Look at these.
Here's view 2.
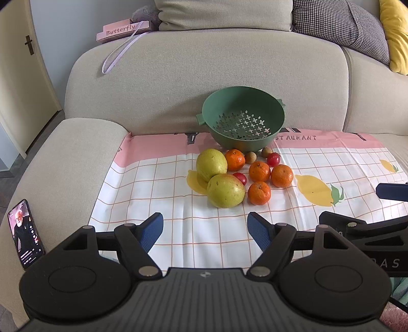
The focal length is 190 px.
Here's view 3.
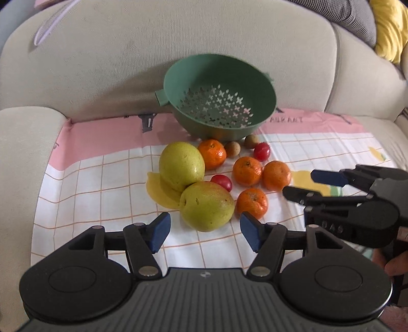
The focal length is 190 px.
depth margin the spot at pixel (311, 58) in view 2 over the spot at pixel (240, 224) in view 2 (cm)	11.7
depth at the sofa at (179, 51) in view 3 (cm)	32.9
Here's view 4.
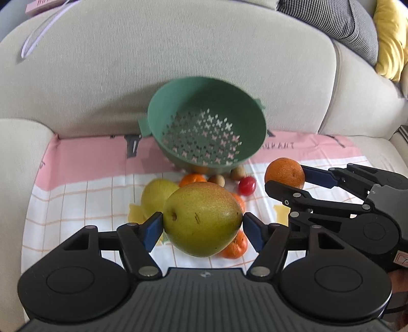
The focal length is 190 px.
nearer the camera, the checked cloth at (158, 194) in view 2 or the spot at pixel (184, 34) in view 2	checked cloth at (158, 194) in view 2
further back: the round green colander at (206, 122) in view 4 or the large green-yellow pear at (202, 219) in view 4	round green colander
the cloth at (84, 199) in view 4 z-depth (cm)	26.2
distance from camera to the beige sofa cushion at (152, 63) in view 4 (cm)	30.8
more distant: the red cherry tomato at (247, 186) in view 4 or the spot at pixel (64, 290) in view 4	red cherry tomato at (247, 186) in view 4
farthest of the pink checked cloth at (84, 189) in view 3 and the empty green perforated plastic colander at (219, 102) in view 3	empty green perforated plastic colander
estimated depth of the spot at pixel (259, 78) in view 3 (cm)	33.7
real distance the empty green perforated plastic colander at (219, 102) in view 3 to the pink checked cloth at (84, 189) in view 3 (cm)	31.2
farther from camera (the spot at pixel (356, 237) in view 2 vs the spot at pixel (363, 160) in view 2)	spot at pixel (363, 160) in view 2
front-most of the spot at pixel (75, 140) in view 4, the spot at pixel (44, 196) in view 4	spot at pixel (44, 196) in view 4
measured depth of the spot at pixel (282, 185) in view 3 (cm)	26.8
